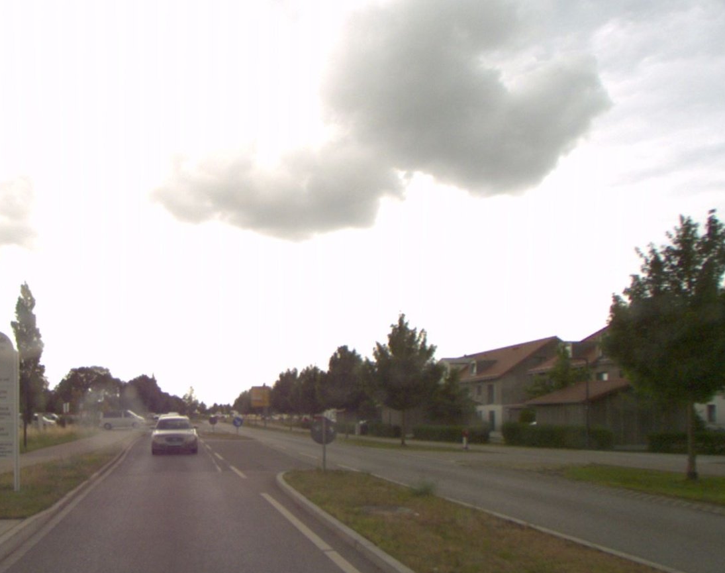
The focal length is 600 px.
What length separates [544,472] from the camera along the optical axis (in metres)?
19.4

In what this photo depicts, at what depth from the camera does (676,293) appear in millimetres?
17091

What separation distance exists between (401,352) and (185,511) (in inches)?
1052

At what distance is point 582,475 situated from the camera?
18.6 metres

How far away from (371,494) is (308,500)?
1510mm

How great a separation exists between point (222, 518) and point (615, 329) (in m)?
12.6

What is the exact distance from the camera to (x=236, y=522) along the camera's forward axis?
818cm

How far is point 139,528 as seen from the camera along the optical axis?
25.0ft

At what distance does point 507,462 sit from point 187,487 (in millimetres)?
13141

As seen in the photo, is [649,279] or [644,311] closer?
[644,311]

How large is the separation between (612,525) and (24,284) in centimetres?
6066

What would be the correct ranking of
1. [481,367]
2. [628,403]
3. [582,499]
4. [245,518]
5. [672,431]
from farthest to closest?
[481,367] > [628,403] > [672,431] > [582,499] > [245,518]

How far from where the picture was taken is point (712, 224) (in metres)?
18.3

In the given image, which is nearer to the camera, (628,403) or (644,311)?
(644,311)

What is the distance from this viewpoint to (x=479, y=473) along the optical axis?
1703 centimetres

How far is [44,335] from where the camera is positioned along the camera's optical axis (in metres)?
57.3

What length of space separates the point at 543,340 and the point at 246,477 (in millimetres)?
63364

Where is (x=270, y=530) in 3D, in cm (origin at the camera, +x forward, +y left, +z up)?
(767, 117, -318)

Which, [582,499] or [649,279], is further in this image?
[649,279]

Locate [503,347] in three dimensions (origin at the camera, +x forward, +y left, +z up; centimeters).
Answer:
(8210, -1565, -784)

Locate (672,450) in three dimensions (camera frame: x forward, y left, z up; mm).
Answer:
(30459, -12595, -7352)

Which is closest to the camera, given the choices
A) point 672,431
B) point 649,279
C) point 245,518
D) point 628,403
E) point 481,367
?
point 245,518

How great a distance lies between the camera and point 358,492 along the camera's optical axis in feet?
36.6
